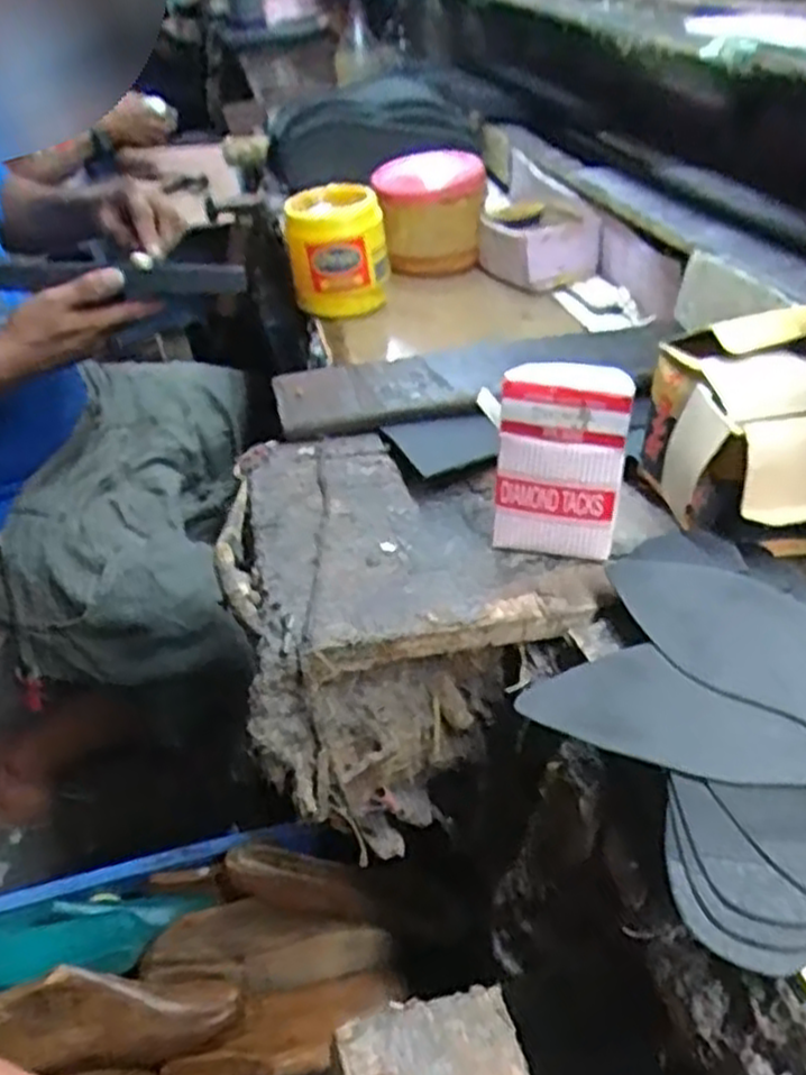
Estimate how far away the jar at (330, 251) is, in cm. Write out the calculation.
Endpoints: (336, 182), (336, 319)
Physical size ~ 13.8 cm
Apparent size = 319 - 182 = 137 px
Focal length ~ 860 px
Distance = focal length * physical size / apparent size = 860 * 13.8 / 137 = 86.6 cm
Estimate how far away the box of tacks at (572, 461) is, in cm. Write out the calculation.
Endpoints: (566, 362), (567, 557)
Physical size ~ 11.8 cm
Apparent size = sqrt((567 - 566)**2 + (557 - 362)**2) = 195 px
Distance = focal length * physical size / apparent size = 860 * 11.8 / 195 = 52.0 cm
